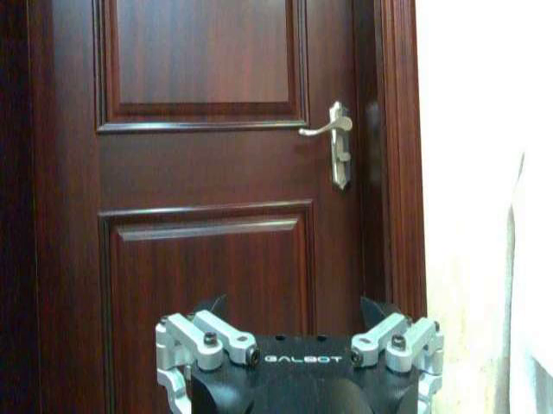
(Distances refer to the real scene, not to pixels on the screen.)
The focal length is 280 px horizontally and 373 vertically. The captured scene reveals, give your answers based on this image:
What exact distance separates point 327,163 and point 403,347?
52.2cm

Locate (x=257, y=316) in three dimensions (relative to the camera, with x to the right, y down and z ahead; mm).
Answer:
(-59, 181, 613)

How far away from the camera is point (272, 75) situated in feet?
2.049

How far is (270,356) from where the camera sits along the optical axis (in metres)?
0.133

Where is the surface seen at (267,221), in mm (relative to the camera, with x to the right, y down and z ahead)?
(-36, 24, 618)

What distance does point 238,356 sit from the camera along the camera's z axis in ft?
0.425

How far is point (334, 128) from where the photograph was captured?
605mm

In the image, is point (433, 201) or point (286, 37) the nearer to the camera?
point (433, 201)

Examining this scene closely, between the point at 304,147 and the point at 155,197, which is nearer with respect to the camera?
the point at 155,197

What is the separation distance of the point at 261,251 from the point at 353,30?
0.430 metres

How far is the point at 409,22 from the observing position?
54.5 centimetres

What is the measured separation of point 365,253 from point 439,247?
0.146 meters

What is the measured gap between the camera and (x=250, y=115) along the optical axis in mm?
615

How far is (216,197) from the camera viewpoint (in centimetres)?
60.1

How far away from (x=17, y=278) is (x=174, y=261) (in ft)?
0.857

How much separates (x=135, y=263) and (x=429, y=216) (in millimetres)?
599

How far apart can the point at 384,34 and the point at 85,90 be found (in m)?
0.600

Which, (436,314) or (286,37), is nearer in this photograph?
(436,314)

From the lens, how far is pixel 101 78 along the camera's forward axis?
0.567 metres

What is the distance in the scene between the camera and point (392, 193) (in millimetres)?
542

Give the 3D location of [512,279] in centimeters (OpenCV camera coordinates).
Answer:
(47.2, 11.5, 58.3)
